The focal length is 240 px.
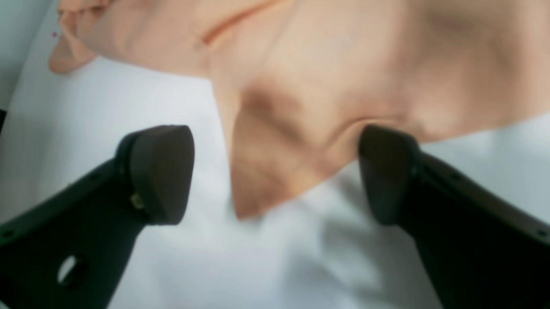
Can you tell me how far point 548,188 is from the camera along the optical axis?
98mm
